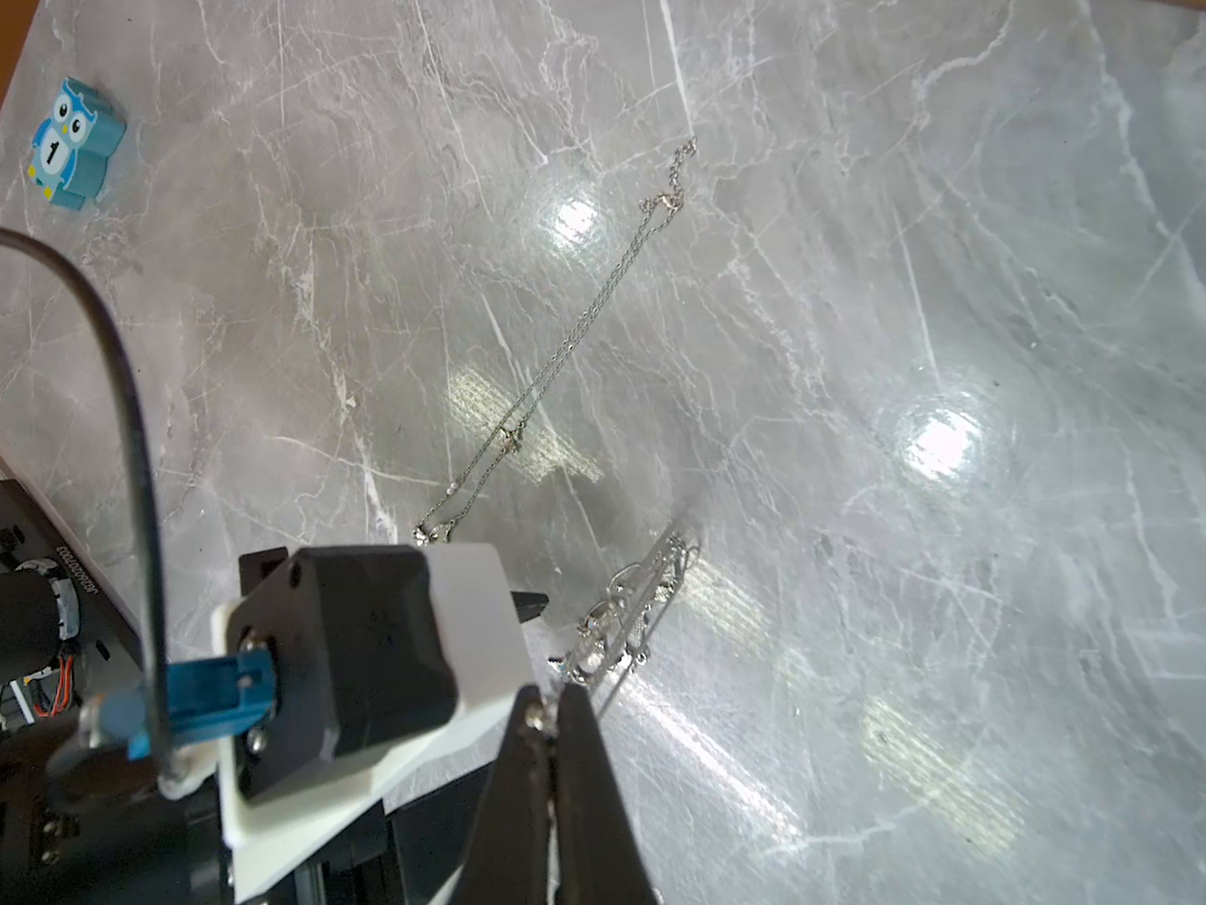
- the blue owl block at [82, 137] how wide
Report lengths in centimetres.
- 6 cm
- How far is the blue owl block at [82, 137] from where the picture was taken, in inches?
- 15 in
